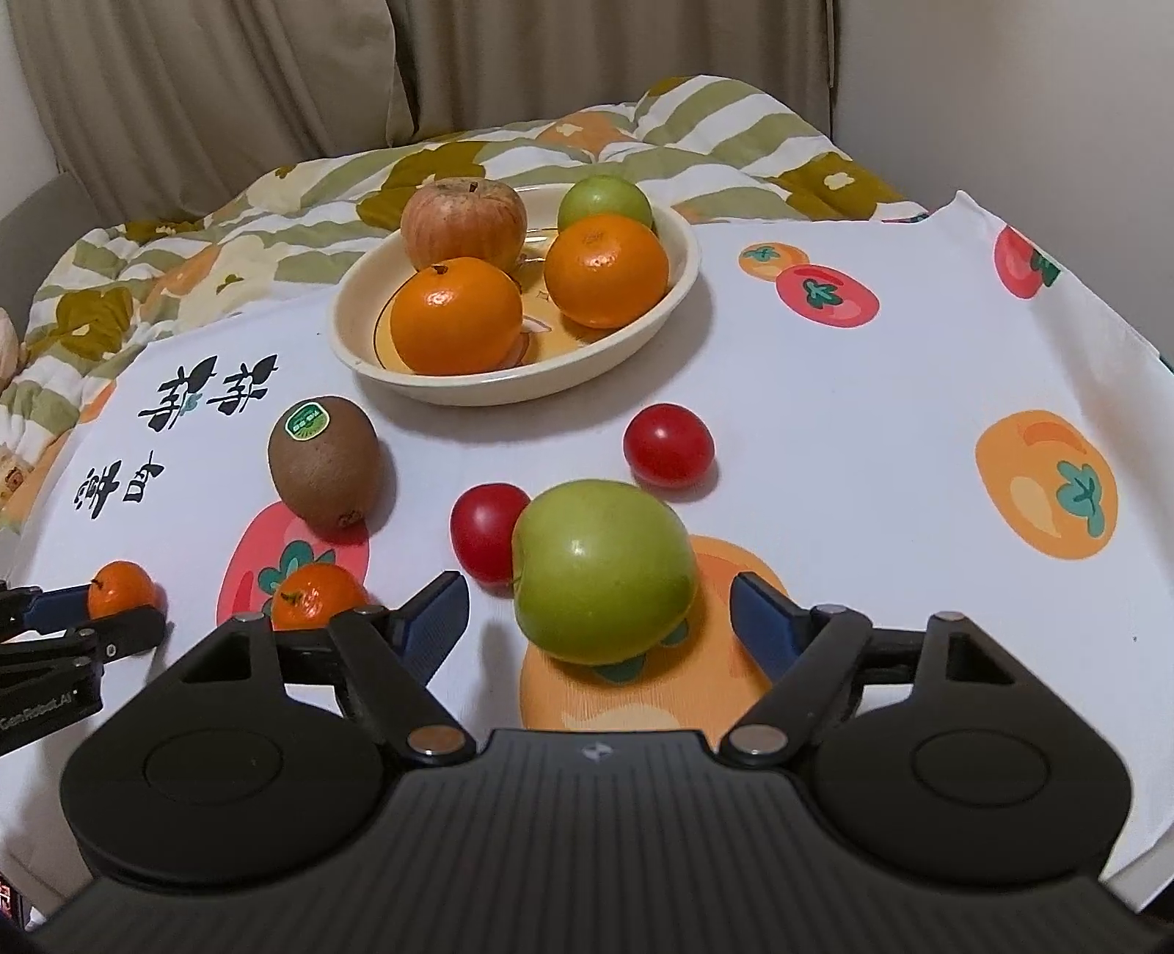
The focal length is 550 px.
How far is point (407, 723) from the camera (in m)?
0.061
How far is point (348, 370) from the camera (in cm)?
28.3
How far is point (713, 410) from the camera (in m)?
0.233
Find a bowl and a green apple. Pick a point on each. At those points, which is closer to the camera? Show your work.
Bowl: at (580, 359), depth ~ 21.1 cm
Green apple: at (605, 564), depth ~ 12.0 cm
Comparison: 12.0 < 21.1
Answer: green apple
